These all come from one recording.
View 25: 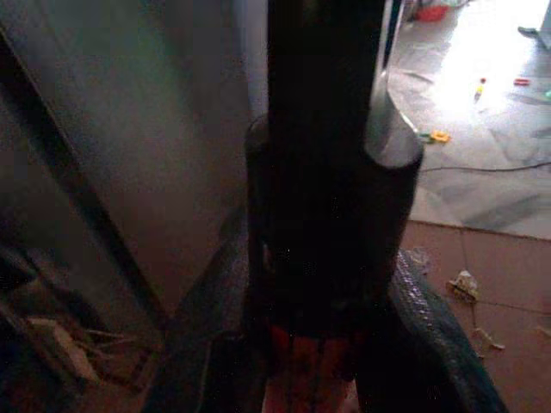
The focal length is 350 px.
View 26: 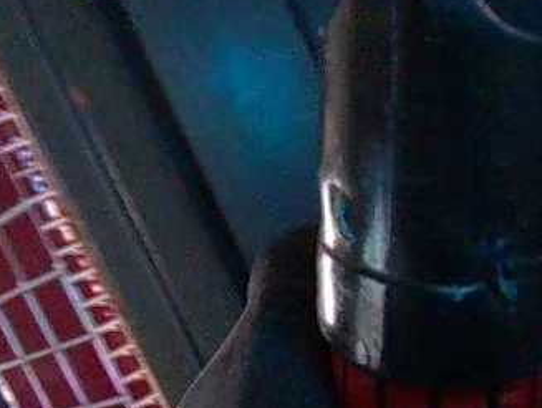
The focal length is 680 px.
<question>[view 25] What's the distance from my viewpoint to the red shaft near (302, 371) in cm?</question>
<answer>7.0 centimeters</answer>
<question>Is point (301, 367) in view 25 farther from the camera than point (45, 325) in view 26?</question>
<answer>no</answer>
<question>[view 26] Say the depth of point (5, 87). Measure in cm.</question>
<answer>43.2 centimeters</answer>
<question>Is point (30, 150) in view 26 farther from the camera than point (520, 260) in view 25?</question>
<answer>no</answer>
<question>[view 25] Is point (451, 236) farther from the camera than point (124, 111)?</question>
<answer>yes</answer>
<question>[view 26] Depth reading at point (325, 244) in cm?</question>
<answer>6.0 centimeters</answer>
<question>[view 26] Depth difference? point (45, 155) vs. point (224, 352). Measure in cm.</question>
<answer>36.4 centimeters</answer>
